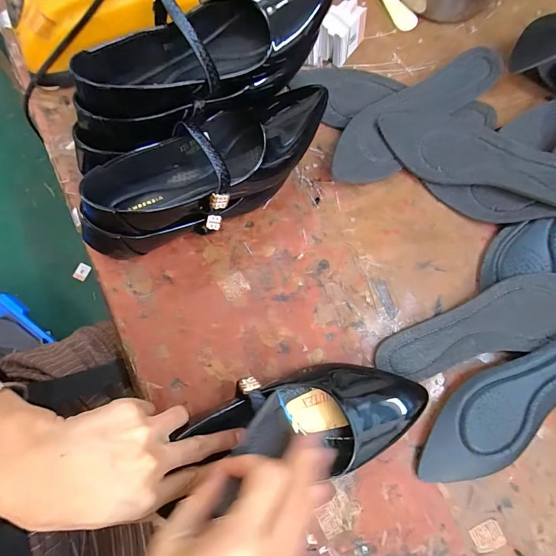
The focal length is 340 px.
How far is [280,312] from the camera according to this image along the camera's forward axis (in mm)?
344

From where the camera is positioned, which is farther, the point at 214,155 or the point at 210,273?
the point at 210,273

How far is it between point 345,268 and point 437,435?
17.8 cm

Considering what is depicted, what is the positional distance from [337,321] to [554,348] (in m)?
0.20

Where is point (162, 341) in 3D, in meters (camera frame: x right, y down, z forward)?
(-0.115, 0.063, 0.335)

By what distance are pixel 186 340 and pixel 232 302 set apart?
59 mm

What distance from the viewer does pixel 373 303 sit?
347 mm

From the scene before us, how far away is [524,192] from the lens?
0.35 metres

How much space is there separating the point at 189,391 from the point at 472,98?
1.453 ft

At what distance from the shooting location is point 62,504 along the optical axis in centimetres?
20.1

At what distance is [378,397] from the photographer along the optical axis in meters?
0.32

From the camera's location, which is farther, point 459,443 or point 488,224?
point 488,224

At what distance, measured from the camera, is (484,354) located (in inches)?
13.15

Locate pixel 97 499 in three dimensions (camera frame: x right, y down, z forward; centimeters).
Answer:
(-11.1, 13.6, 20.7)

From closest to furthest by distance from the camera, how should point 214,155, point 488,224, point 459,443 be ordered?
point 214,155
point 459,443
point 488,224

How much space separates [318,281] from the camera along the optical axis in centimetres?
35.1

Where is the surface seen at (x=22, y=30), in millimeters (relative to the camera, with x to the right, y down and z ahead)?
(-283, -274, 374)

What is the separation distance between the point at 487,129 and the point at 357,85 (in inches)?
6.14

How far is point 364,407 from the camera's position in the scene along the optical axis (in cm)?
30.8

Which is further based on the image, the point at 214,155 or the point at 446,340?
the point at 446,340

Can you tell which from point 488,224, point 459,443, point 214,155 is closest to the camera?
point 214,155

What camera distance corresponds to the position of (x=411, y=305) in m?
0.35

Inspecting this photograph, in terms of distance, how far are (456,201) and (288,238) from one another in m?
0.19
